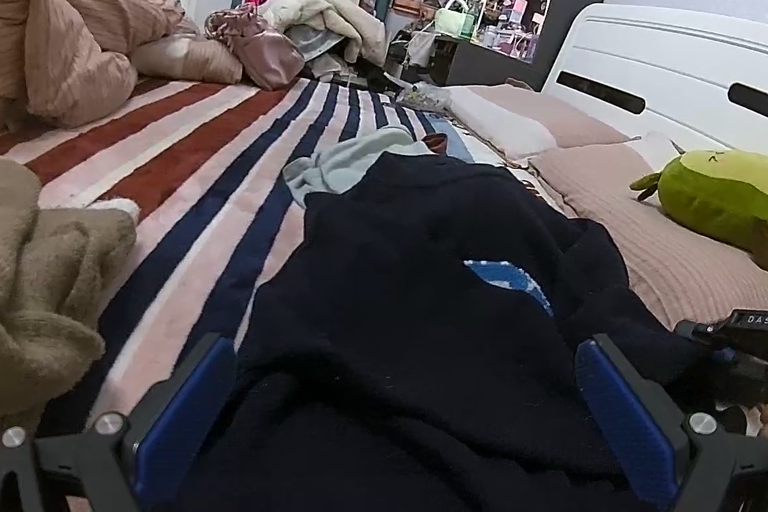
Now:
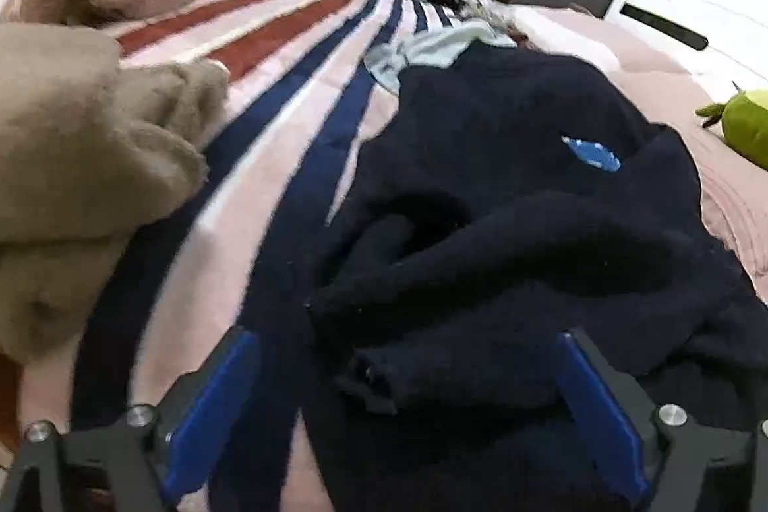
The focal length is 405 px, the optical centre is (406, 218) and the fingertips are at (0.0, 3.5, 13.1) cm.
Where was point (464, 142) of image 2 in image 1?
[354, 285]
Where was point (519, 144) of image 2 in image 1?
[415, 277]
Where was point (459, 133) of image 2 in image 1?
[350, 275]
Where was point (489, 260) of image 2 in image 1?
[370, 413]
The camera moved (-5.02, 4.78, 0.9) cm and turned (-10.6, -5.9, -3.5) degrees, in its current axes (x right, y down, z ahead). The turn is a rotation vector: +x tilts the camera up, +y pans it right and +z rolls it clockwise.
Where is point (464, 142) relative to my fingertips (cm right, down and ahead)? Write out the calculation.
In image 1: (354, 285)
Lens distortion: small
Corrected for the turn = (354, 285) rotated by (10.6, 5.9, 3.5) degrees = (395, 207)
Parallax in x = 395 − 464 = -69 px
Pixels from centre = 395 − 406 = -11 px
Depth = (focal length × move right − pixels from centre × move ahead) ÷ parallax = (405 × (-5.02) − (-11) × 0.9) ÷ (-69) = (-2033.1 − (-9.9)) ÷ (-69) = -2023.2 ÷ (-69) = 29.3 cm
Right of the camera = (x − centre x) × depth ÷ focal length = (464 − 406) × 29.3 ÷ 405 = 4.2 cm
Down from the camera = (y − centre y) × depth ÷ focal length = (142 − 218) × 29.3 ÷ 405 = -5.5 cm
Offset = (right, down, depth) − fingertips = (4.2, -5.5, 29.3) − (0.0, 3.5, 13.1) = (4.2, -9.0, 16.2) cm
Between the fingers? no
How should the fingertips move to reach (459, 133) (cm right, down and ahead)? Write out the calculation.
In image 1: (350, 275)
Lens distortion: small
Corrected for the turn = (350, 275) rotated by (10.6, 5.9, 3.5) degrees = (391, 197)
Parallax in x = 391 − 459 = -68 px
Pixels from centre = 391 − 406 = -15 px
Depth = (focal length × move right − pixels from centre × move ahead) ÷ parallax = (405 × (-5.02) − (-15) × 0.9) ÷ (-68) = (-2033.1 − (-13.5)) ÷ (-68) = -2019.6 ÷ (-68) = 29.7 cm
Right of the camera = (x − centre x) × depth ÷ focal length = (459 − 406) × 29.7 ÷ 405 = 3.9 cm
Down from the camera = (y − centre y) × depth ÷ focal length = (133 − 218) × 29.7 ÷ 405 = -6.2 cm
Offset = (right, down, depth) − fingertips = (3.9, -6.2, 29.7) − (0.0, 3.5, 13.1) = (3.9, -9.7, 16.6) cm
Between the fingers? no
